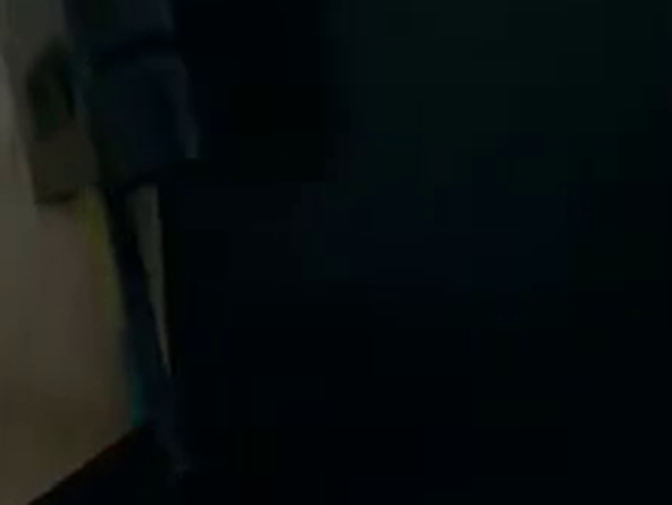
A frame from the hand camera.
1. Need depth of the point at (655, 190) from the camera. (Unit: inches) Round it. Just the number.
3
2. What's the camera depth reading for the point at (399, 278), in inches? Round it. Just the number.
3
3. Check: the point at (83, 34) nearer than 1 inch to camera?
No.
